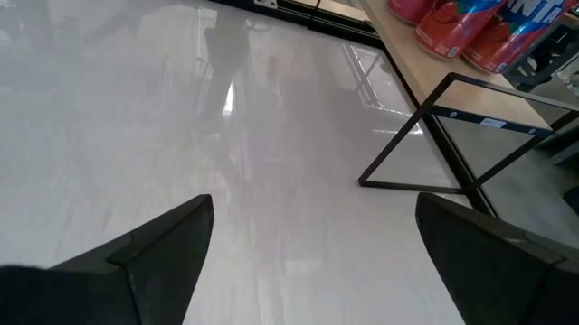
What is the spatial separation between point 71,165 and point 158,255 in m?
0.28

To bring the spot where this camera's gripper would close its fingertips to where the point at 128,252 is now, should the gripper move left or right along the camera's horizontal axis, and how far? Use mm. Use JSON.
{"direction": "left", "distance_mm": 46}

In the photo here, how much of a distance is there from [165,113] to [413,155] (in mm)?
380

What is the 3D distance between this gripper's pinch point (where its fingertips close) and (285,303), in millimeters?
197

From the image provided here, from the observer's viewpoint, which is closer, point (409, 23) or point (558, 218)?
point (409, 23)

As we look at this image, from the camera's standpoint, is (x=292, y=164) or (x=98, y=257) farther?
(x=292, y=164)

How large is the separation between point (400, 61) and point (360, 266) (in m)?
0.24

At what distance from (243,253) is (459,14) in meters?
0.35

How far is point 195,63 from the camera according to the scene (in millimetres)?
440

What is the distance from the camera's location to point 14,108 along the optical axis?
0.30 metres

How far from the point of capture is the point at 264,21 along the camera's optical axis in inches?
23.19

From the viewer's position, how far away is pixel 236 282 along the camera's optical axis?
0.878 feet

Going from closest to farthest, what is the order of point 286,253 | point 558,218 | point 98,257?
1. point 98,257
2. point 286,253
3. point 558,218

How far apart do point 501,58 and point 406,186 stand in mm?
207

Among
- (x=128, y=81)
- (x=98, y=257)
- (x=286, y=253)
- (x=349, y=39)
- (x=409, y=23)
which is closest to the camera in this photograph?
(x=98, y=257)

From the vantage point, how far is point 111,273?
56 mm

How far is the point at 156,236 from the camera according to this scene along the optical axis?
7.2 cm

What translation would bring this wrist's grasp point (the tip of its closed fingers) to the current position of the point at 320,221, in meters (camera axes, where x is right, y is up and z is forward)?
(0.026, -0.050, 0.230)

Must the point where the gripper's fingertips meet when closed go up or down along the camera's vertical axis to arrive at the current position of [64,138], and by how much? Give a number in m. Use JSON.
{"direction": "up", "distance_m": 0.042}

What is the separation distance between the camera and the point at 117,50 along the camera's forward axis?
0.40 meters

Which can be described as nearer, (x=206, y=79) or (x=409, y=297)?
(x=409, y=297)

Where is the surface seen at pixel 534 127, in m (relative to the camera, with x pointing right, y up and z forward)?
(0.293, 0.041, 0.348)

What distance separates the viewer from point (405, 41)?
1.227 ft

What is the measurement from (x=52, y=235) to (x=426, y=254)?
389mm

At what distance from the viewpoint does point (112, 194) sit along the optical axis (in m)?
0.28

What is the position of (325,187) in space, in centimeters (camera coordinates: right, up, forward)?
(4.6, -3.2, 37.4)

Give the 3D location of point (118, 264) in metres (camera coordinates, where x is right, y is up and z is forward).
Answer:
(-0.034, -0.021, 0.059)
